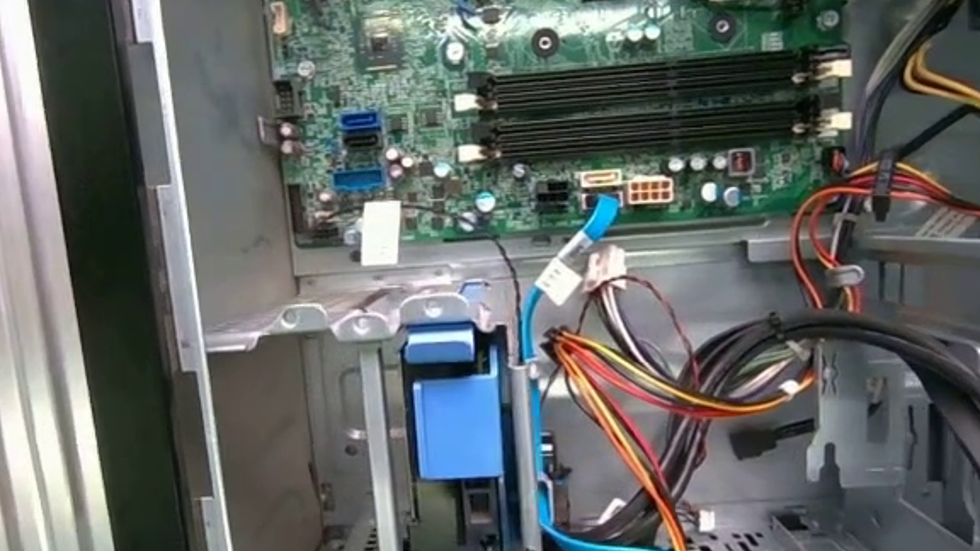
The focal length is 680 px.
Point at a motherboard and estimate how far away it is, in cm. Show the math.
Pixel: (494, 65)
Opposite edges: (273, 73), (841, 52)
Apparent size = √((841 - 273)² + (73 - 52)²) = 568 px
Actual size ≈ 24.0 cm
Distance = focal length · actual size / apparent size = 680 · 24.0 / 568 = 28.7 cm
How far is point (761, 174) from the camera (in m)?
0.29
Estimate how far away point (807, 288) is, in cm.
28.5
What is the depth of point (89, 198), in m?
0.15
